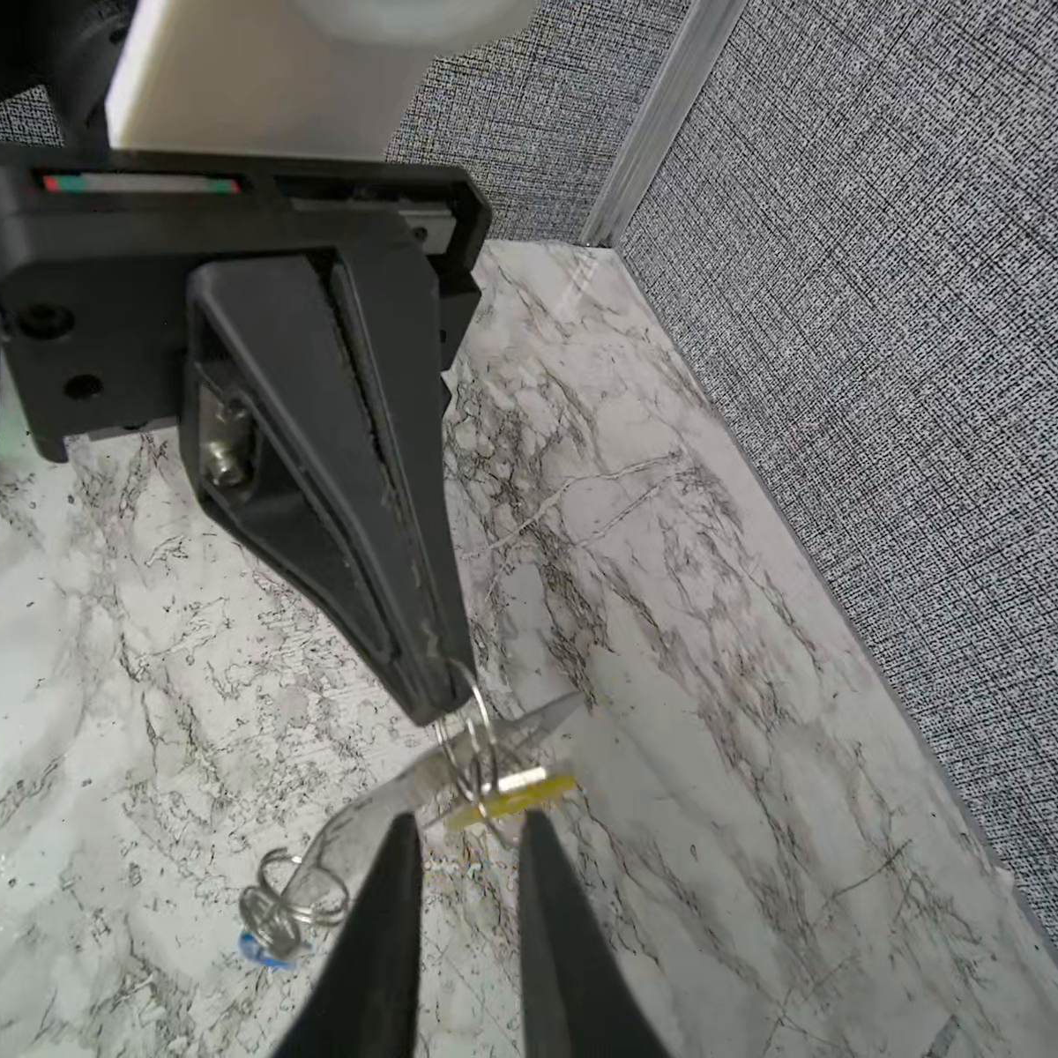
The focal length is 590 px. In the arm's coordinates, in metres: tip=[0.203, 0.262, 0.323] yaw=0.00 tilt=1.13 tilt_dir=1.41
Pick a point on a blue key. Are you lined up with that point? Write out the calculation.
Blue key: pixel (268, 951)
Spot straight below the gripper: (288, 939)
Offset right in the picture ≈ -0.009 m
Offset up in the picture ≈ -0.005 m
Picture right, in the arm's axes = (cos(yaw), sin(yaw)) = (cos(0.00), sin(0.00)) = (1.000, 0.000)
Picture up, in the arm's axes = (-sin(yaw), cos(yaw)) = (0.000, 1.000)
Move = offset right × picture right + offset up × picture up = -0.009 × (1.000, 0.000) + (-0.005) × (0.000, 1.000) = (-0.009, -0.005) m
New position = tip + move = (0.203, 0.262) + (-0.009, -0.005) = (0.194, 0.257) m
Distance to move = √((-0.009)² + (-0.005)²) = 0.010 m
Lined up (within 0.02 m)? 0.010 < 0.02, so yes
